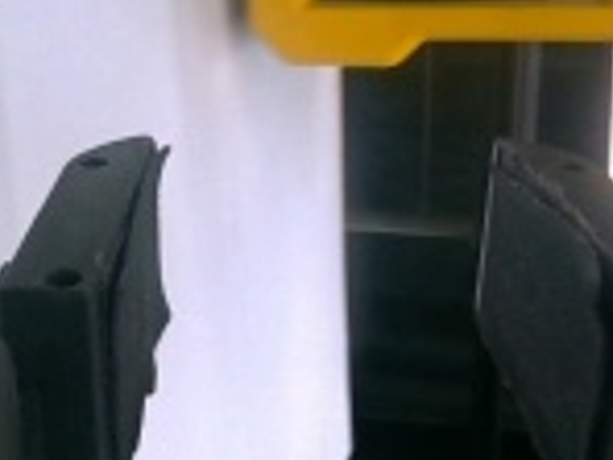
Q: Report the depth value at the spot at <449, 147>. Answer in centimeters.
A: I'd estimate 185 cm.
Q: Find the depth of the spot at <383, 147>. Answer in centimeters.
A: 187 cm or so.
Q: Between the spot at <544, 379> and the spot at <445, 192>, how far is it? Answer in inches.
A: Roughly 71 in.
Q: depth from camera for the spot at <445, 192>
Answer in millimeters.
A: Looks like 1862 mm.
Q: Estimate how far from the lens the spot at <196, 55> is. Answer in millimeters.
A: The camera is 246 mm from the spot at <196, 55>.
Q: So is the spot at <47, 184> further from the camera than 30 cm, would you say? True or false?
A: False
